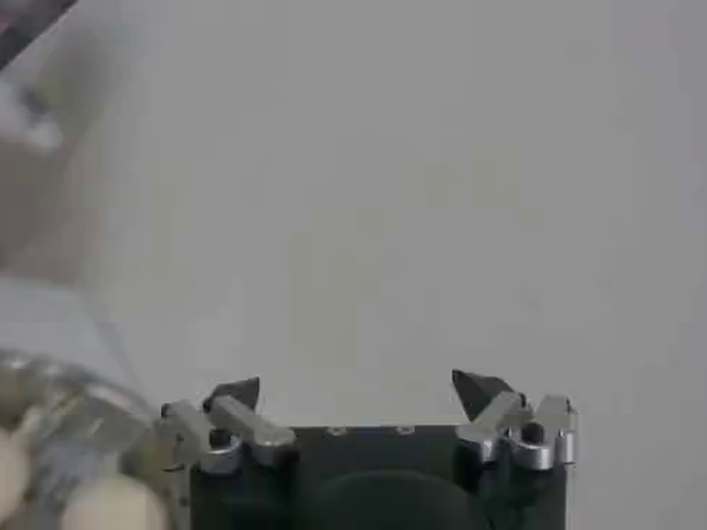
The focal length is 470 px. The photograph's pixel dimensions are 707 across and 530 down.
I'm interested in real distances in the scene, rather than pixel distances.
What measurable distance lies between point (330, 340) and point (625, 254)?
0.332m

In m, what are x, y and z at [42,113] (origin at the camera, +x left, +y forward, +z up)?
(0.573, 0.840, 0.279)

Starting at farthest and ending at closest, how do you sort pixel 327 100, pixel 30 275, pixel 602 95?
pixel 30 275 → pixel 327 100 → pixel 602 95

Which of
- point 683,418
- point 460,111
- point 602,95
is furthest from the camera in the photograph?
point 460,111

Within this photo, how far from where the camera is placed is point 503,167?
508 millimetres

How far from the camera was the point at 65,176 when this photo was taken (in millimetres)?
984

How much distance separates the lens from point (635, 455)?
1.314 ft

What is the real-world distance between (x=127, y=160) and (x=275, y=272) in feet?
1.507

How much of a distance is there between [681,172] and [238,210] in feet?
1.808

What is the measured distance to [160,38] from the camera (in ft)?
3.059

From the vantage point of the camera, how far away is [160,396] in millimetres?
704

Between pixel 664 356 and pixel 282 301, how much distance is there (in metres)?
0.429

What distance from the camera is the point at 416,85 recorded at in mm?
586

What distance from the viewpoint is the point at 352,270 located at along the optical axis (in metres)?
0.590

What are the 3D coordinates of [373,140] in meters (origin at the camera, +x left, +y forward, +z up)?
(-0.025, 0.605, 0.159)

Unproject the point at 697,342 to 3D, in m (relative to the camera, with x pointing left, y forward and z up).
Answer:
(-0.284, 0.393, -0.064)

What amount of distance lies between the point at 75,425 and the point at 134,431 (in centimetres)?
4.6

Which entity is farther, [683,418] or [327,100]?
[327,100]

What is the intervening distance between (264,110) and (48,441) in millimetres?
546

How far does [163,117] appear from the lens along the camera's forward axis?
866mm

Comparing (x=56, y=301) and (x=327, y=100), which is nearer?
(x=327, y=100)

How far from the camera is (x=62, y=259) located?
36.20 inches

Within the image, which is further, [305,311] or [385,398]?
[305,311]
